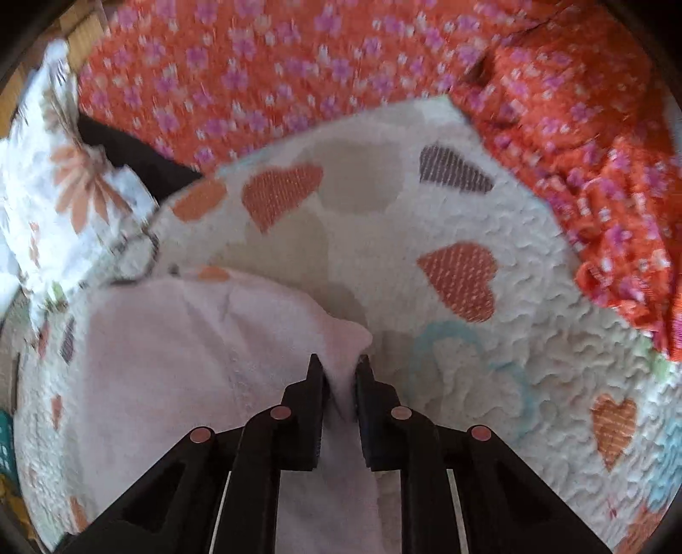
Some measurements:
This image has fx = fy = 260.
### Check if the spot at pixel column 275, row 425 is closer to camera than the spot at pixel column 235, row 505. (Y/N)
N.

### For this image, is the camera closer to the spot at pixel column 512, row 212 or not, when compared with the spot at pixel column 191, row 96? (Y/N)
Y.

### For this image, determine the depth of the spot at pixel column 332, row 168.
Approximately 26.4 centimeters.

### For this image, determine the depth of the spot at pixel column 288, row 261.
Approximately 20.8 centimeters.

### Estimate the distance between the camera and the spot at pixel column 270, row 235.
Approximately 22.6 centimeters.

